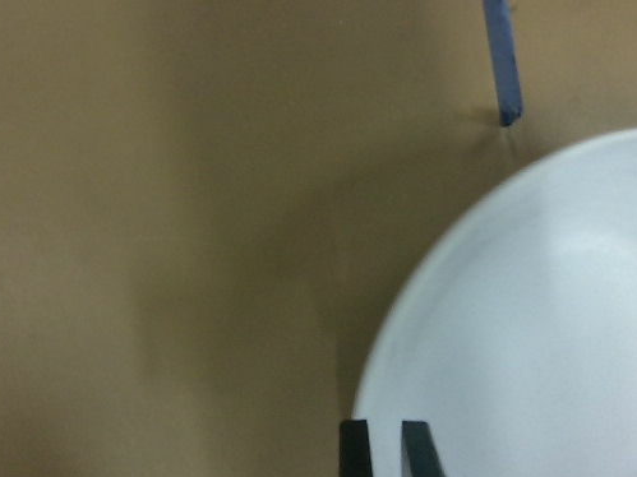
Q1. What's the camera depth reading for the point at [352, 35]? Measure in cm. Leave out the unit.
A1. 18.8

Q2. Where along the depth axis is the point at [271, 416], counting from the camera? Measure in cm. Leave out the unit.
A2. 19.3

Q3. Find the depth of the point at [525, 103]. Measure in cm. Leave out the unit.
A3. 21.0

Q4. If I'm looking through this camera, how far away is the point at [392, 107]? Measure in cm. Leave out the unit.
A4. 19.5

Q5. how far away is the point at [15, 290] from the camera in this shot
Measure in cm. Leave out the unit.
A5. 16.7

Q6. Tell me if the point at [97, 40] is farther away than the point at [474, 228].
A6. no

